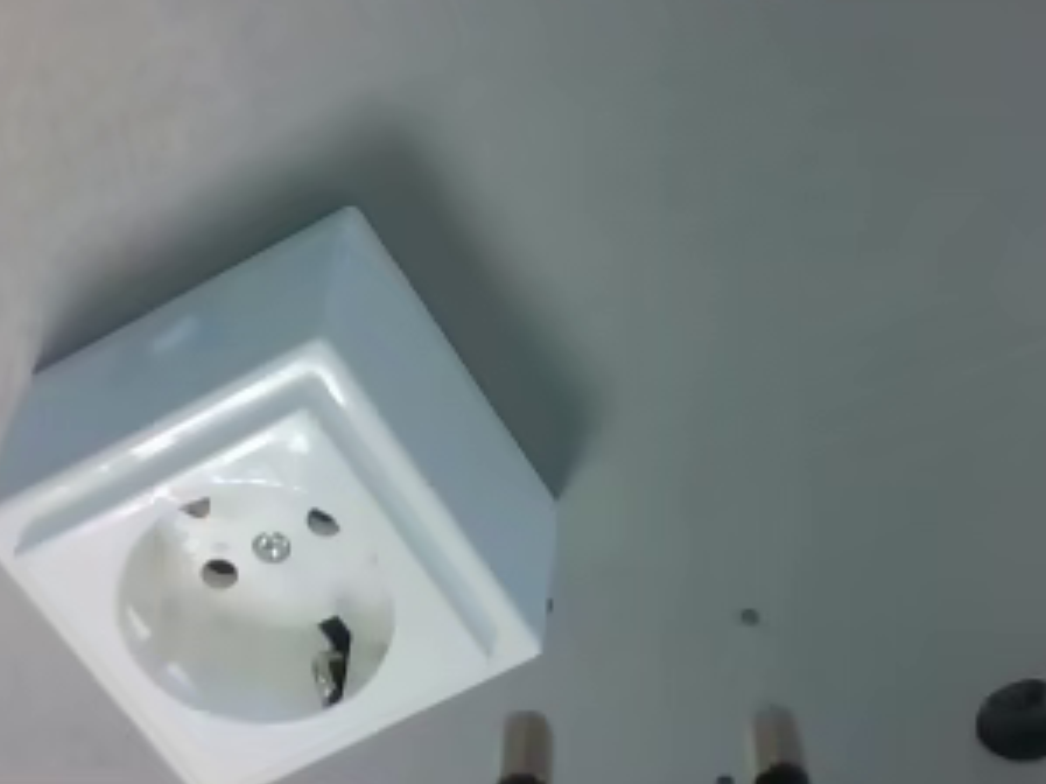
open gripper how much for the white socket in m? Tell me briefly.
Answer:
Around 0.071 meters across.
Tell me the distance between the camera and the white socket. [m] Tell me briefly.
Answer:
Depth: 0.316 meters.
